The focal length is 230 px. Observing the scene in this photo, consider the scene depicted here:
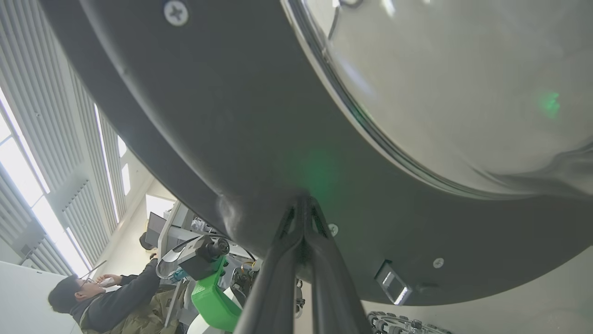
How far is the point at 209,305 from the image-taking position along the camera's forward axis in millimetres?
186

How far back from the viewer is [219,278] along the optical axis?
19.9 centimetres

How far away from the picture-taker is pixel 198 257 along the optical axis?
19.9 cm

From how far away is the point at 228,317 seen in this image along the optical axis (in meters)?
0.181

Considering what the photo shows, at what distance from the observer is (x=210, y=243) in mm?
208
